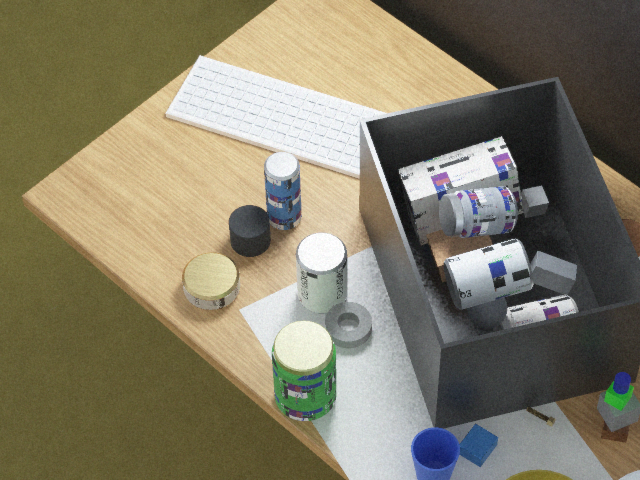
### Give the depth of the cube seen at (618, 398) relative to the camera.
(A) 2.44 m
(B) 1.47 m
A

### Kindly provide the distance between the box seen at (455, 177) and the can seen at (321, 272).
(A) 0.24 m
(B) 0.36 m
A

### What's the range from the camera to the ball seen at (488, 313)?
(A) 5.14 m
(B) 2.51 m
B

